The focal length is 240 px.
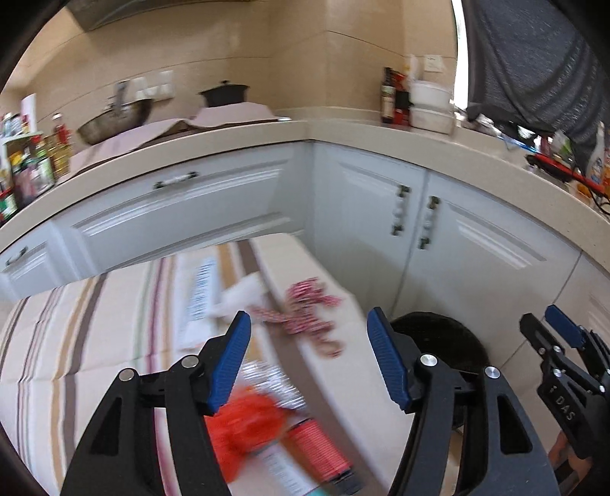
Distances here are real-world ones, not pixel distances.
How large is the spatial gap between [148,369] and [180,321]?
75mm

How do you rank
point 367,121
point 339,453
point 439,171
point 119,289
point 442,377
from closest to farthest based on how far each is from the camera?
1. point 442,377
2. point 339,453
3. point 119,289
4. point 439,171
5. point 367,121

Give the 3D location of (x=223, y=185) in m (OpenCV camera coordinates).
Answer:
(-0.235, -0.197, 0.600)

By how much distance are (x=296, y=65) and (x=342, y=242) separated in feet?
2.522

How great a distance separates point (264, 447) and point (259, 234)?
0.665m

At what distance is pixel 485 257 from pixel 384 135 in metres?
0.319

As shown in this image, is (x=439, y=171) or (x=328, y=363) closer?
(x=328, y=363)

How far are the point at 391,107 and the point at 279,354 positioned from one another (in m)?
0.890

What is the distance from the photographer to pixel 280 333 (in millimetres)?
239

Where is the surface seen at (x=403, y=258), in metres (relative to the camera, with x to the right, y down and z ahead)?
(0.233, 0.006, 0.540)

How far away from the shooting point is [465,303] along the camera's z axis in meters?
0.415

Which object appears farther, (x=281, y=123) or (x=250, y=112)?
(x=250, y=112)

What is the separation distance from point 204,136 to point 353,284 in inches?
24.85

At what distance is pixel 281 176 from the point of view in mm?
688

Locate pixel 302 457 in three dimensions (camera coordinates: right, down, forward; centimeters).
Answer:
(-0.4, 15.6, 13.2)

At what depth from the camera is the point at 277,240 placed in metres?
0.400

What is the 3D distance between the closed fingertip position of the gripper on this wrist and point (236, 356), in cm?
5.2

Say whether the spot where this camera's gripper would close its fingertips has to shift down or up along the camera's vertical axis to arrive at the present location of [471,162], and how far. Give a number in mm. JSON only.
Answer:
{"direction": "up", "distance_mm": 189}

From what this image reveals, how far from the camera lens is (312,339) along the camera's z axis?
0.231 m

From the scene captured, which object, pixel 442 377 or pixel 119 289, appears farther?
pixel 119 289

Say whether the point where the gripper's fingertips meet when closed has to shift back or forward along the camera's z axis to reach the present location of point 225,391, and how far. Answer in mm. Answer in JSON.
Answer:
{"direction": "back", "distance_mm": 61}

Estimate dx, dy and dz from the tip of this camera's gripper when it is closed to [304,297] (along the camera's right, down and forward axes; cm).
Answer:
(-0.4, 0.9, 11.9)

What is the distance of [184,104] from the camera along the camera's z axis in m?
0.800

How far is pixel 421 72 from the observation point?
0.688m

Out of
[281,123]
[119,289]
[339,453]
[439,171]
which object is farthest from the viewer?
[281,123]

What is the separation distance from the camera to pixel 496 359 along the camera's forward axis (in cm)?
35.5

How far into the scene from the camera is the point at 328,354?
217mm
